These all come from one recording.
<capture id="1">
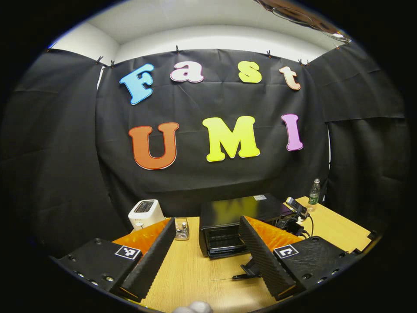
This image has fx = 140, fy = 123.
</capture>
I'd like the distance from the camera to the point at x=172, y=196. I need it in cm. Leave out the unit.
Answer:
74.4
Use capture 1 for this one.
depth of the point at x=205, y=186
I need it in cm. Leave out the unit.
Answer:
75.9
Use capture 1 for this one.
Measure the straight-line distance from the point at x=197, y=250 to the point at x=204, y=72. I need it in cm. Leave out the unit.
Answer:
107.7
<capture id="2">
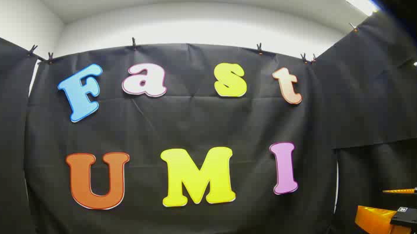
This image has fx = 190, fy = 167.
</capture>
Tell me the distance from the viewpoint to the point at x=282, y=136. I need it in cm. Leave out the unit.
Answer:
88.5
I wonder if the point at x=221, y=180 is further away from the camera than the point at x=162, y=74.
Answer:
Nope.
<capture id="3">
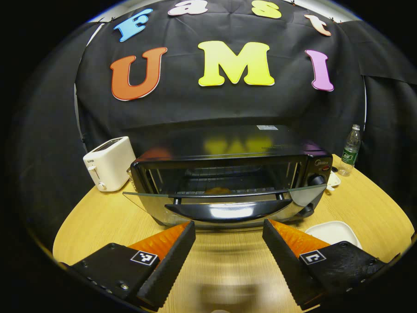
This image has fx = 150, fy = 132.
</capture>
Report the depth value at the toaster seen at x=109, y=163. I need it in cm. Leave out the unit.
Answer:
38.2
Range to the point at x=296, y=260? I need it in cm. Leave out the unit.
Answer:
5.5
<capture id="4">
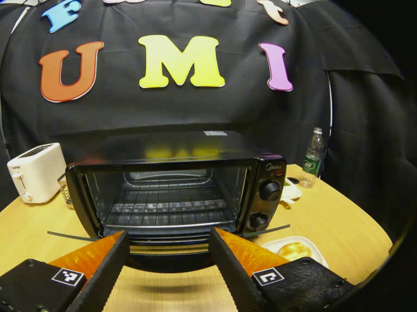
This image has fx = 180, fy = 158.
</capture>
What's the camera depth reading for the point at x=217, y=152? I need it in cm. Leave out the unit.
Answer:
24.3
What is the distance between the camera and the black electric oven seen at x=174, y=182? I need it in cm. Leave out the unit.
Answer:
40.4
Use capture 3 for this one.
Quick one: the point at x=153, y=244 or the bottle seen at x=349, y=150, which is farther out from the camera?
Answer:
bottle seen at x=349, y=150
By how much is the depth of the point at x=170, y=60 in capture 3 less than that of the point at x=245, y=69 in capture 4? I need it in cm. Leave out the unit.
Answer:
14.7
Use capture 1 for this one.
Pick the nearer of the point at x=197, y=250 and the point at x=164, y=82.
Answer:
point at x=197, y=250
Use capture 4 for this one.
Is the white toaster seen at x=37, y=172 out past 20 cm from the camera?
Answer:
Yep.
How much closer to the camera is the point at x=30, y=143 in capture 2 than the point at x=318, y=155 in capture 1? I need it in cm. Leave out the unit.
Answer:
25.3
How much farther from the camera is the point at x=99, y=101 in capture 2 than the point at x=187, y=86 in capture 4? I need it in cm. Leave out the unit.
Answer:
18.1
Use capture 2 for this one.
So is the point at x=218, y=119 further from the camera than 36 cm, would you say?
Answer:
Yep.
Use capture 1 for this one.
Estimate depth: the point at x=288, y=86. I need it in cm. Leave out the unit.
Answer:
78.4
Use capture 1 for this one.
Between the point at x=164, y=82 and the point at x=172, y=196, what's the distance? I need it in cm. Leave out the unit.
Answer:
78.4
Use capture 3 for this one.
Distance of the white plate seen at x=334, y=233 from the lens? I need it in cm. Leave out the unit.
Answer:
18.1
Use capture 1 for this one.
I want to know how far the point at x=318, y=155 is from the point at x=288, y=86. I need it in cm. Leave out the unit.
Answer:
63.8
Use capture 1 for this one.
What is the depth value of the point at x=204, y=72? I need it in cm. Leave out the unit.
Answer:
73.7
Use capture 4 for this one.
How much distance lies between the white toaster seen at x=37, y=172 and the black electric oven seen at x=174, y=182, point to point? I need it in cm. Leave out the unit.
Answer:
37.1
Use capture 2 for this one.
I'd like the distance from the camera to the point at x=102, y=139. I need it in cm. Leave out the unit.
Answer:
71.2
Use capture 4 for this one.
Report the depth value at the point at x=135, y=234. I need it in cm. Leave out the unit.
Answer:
24.3
